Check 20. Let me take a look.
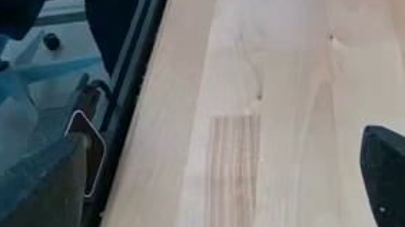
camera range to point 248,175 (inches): 11.4
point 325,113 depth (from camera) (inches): 12.0
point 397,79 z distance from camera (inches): 12.3
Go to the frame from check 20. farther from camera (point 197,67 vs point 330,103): point 197,67
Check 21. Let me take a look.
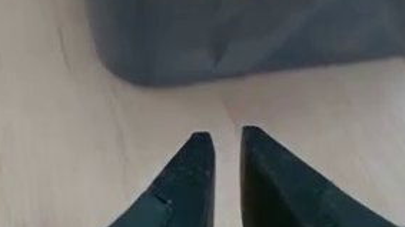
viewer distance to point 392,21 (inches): 7.3
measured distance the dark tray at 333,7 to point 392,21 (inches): 1.4
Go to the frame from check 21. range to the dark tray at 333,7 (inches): 6.5
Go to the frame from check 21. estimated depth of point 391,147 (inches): 8.0
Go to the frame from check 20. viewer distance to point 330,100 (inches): 12.3
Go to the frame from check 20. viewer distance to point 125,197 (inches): 11.8
